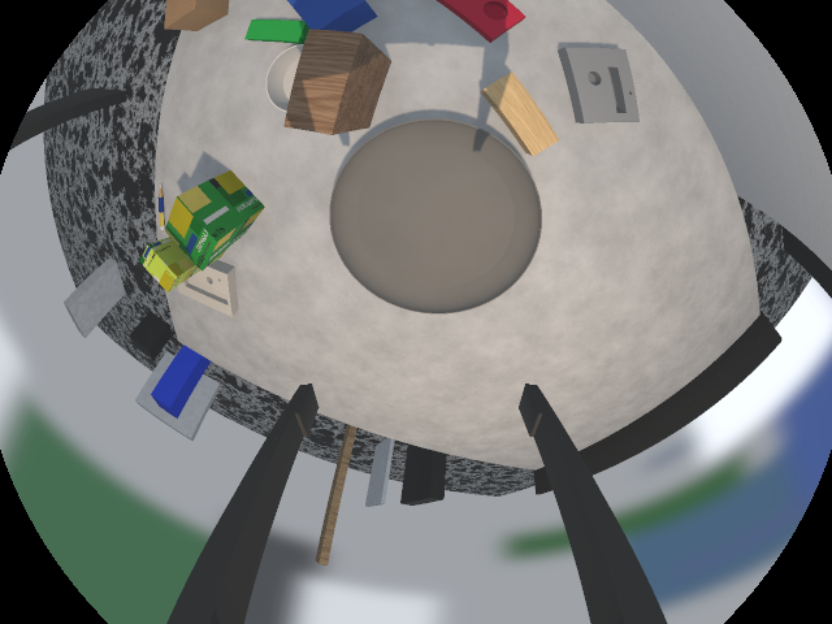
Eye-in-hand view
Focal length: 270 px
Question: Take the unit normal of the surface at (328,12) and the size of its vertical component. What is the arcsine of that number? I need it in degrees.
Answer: 89

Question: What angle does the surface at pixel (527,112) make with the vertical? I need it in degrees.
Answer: 90

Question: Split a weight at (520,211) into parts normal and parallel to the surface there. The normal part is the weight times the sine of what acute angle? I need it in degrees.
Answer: 65

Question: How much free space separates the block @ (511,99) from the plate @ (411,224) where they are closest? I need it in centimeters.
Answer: 1.2

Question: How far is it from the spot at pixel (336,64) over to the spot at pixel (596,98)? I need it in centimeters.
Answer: 23.8

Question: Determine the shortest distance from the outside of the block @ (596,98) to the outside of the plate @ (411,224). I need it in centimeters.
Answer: 8.2

